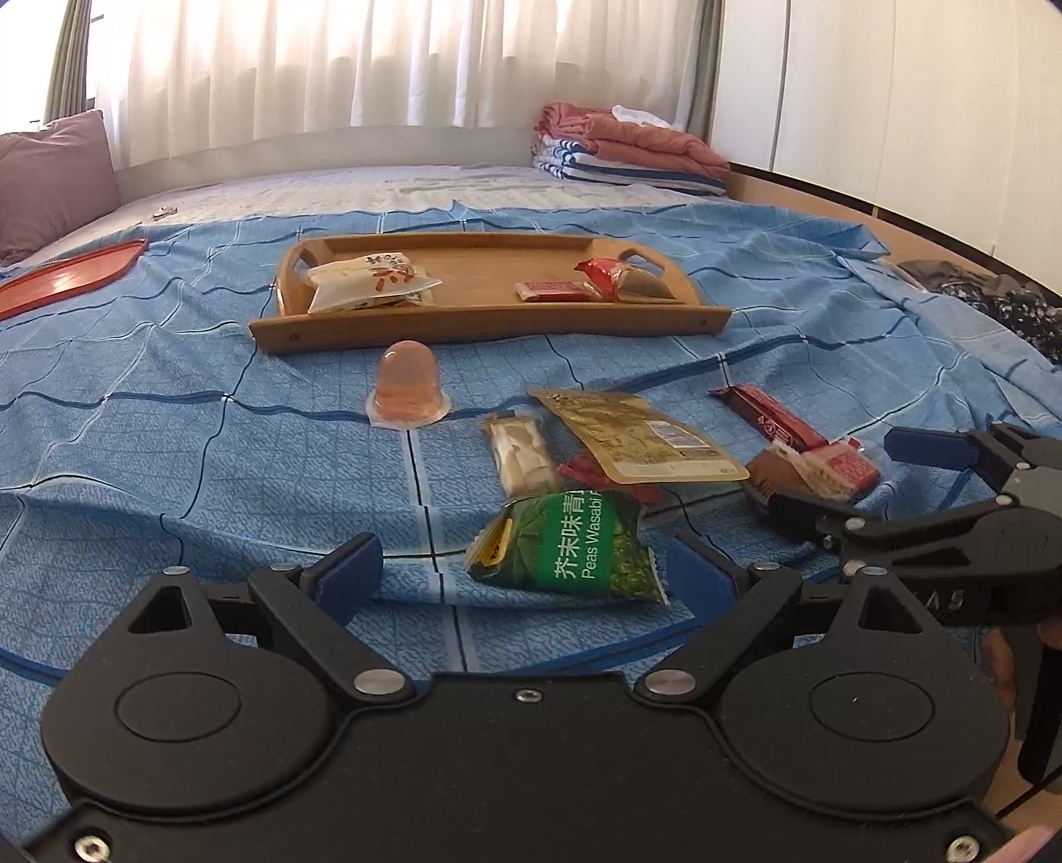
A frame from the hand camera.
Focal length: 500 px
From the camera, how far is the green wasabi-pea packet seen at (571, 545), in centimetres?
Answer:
Around 16.6 cm
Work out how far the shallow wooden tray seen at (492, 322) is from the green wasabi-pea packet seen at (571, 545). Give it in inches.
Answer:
Around 8.2 in
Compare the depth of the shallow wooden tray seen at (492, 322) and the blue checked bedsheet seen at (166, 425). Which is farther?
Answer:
The shallow wooden tray
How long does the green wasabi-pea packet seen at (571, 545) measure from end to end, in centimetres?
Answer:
Around 6.0 cm
